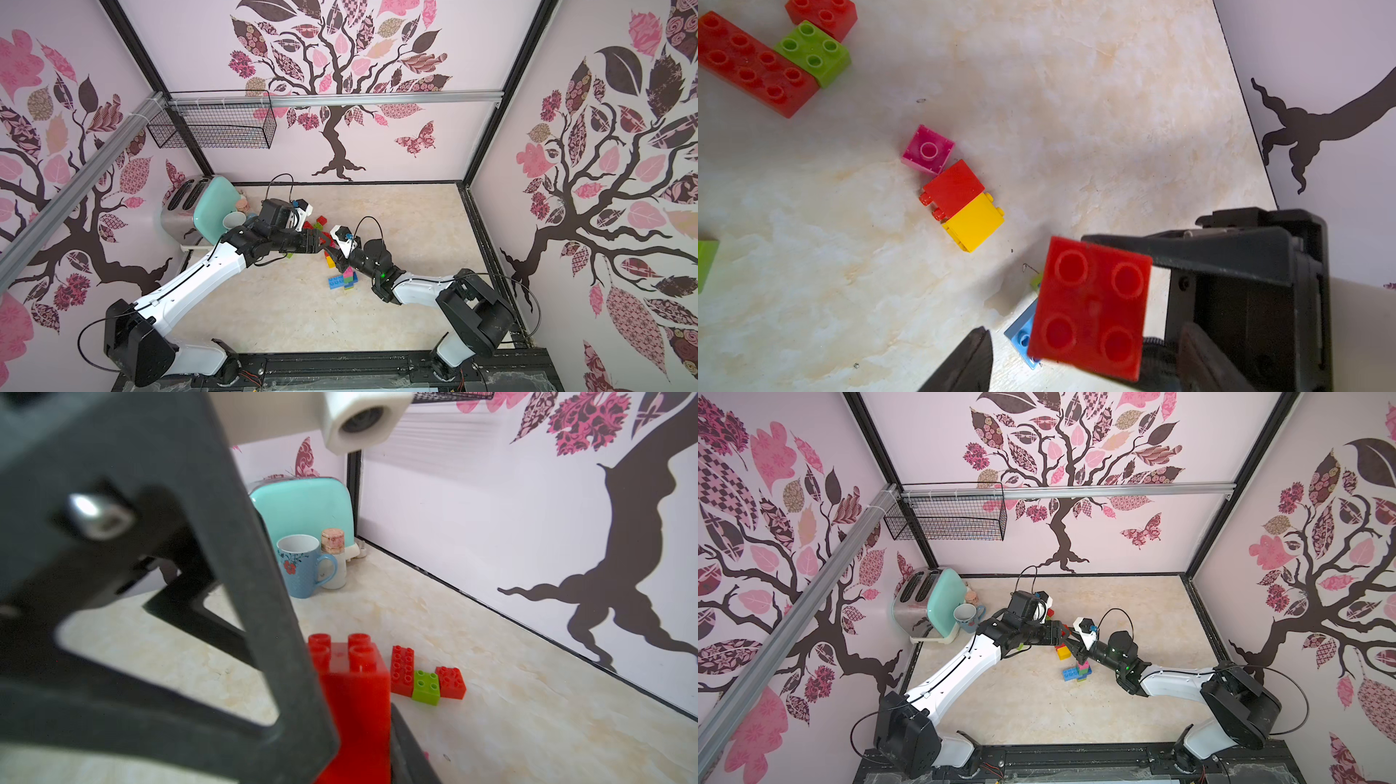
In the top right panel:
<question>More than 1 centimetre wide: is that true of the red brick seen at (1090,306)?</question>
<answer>yes</answer>
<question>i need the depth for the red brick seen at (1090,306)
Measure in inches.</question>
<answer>3.3</answer>
